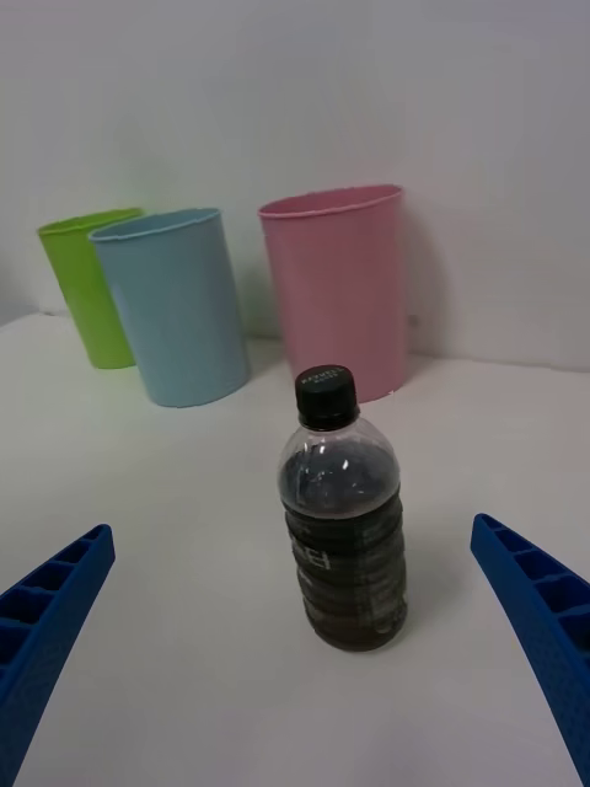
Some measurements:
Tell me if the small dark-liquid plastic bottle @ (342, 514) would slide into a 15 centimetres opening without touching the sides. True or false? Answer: true
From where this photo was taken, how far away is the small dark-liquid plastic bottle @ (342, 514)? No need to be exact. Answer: Maybe 25 centimetres.
